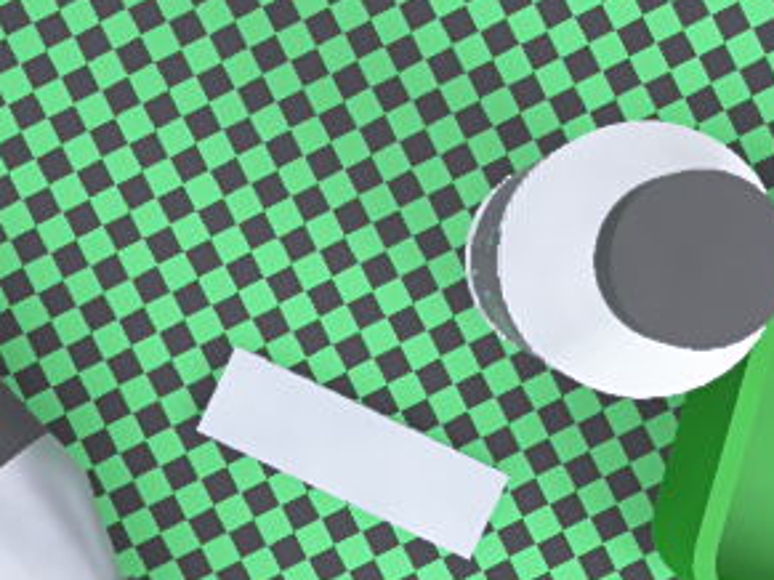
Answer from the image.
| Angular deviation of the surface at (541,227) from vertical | 31° |
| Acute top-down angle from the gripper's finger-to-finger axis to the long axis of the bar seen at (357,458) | 25° |
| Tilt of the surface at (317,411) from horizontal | 0° |
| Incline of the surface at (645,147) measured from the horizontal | 59° |
